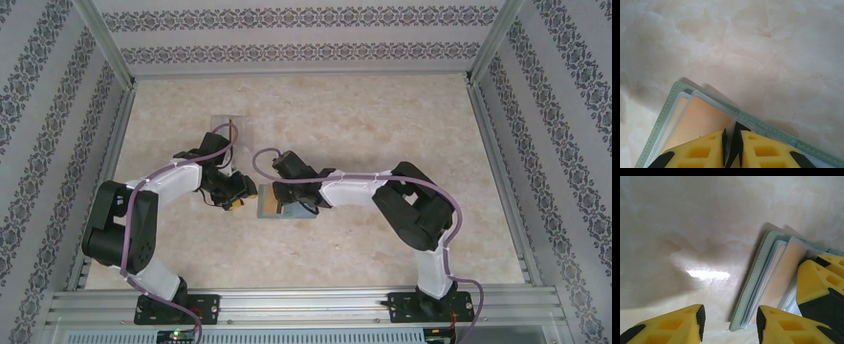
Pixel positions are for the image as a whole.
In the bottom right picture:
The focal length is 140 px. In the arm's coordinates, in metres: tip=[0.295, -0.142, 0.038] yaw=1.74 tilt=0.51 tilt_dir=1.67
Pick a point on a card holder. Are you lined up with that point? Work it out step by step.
Card holder: pixel (755, 277)
Going straight down, the gripper lands at: (715, 289)
Error right in the image ≈ 0.035 m
Error up in the image ≈ 0.004 m
Image right, in the arm's axes = (cos(yaw), sin(yaw)) = (cos(1.74), sin(1.74)) = (-0.168, 0.986)
Image up, in the arm's axes = (-sin(yaw), cos(yaw)) = (-0.986, -0.168)
Move = error right × image right + error up × image up = 0.035 × (-0.168, 0.986) + 0.004 × (-0.986, -0.168) = (-0.010, 0.034) m
Goal = tip + move = (0.295, -0.142) + (-0.010, 0.034) = (0.285, -0.108) m
Distance to move = √((-0.010)² + 0.034²) = 0.035 m
Lined up (within 0.02 m)? 0.035 ≥ 0.02, so no
